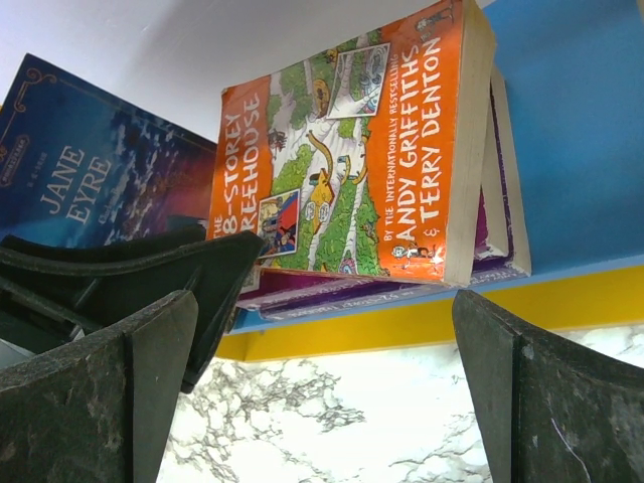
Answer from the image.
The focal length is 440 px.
The approach-axis offset between the TCP and the orange book is 10.7 cm.
In this image, the orange book sits on the gripper's right.
